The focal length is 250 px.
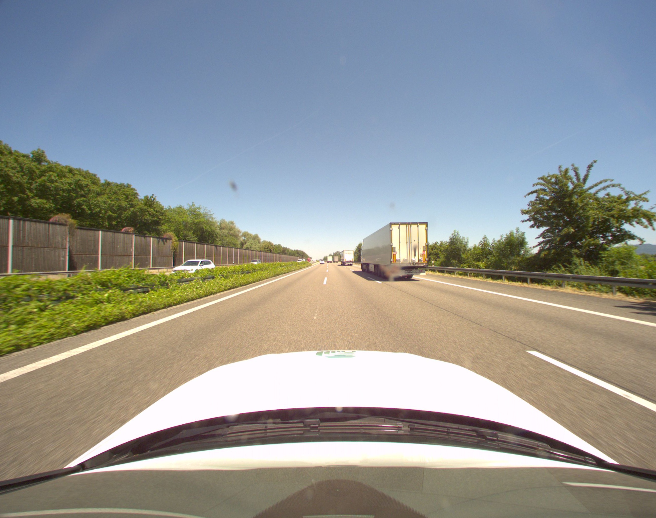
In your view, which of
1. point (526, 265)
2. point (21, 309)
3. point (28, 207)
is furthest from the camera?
point (28, 207)

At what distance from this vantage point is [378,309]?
7490 millimetres

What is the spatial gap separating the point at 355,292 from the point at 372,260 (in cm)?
1263

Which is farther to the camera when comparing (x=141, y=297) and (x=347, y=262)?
(x=347, y=262)

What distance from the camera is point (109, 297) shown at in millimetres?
7158

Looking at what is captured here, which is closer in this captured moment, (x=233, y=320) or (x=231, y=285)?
(x=233, y=320)

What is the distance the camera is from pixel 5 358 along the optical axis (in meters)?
4.21

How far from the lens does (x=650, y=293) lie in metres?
9.59

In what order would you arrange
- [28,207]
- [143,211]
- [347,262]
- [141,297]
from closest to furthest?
1. [141,297]
2. [28,207]
3. [143,211]
4. [347,262]

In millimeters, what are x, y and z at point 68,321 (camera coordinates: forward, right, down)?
(5398, -5813, 1388)

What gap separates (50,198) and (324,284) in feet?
103

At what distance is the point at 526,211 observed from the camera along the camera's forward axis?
1702cm

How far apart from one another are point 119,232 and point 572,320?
136 ft

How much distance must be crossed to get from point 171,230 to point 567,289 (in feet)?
175

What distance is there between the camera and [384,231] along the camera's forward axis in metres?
18.6

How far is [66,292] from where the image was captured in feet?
20.5

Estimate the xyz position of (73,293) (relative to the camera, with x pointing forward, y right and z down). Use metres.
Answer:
(6.53, -6.88, 0.93)

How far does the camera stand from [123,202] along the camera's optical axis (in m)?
33.7

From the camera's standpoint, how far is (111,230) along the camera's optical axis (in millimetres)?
35463

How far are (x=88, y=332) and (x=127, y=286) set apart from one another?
119 inches

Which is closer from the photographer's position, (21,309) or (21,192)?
(21,309)

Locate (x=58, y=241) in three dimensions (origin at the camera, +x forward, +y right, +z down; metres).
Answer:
(23.78, -26.57, -1.54)

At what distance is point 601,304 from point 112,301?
1518 cm
